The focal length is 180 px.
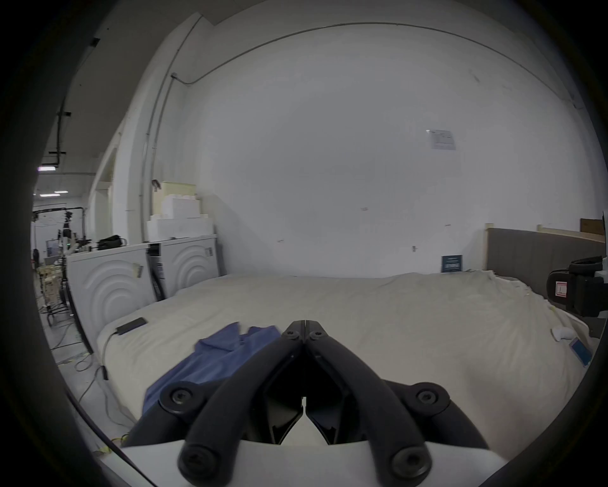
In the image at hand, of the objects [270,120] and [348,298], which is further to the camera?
[270,120]

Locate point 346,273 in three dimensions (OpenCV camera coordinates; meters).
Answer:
(0.297, 0.206, 1.248)

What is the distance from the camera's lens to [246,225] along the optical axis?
146.7 cm

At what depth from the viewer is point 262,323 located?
0.627 m

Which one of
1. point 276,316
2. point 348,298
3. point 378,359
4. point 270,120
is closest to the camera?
point 378,359

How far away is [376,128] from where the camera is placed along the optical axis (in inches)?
41.65

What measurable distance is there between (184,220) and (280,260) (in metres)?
0.822

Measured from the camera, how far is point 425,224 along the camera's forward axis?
1045mm

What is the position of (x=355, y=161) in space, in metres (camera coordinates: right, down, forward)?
(0.357, -0.580, 1.144)

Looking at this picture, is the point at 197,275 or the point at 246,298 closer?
the point at 246,298

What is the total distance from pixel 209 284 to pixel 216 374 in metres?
0.858

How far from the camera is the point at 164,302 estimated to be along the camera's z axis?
0.759 meters

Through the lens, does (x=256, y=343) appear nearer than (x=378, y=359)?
No

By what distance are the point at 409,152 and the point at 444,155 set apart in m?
0.287

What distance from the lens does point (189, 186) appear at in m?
1.368

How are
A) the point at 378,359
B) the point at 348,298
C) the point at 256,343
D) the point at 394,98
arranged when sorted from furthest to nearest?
the point at 394,98 > the point at 348,298 > the point at 256,343 > the point at 378,359

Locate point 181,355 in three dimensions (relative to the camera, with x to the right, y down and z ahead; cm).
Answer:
(-38.1, 34.4, 39.8)

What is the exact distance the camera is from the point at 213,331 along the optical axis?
0.556 metres

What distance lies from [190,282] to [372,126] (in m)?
1.767

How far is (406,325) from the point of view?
51.7cm

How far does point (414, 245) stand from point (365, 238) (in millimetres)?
354

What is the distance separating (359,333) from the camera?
20.49 inches

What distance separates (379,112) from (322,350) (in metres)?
1.509
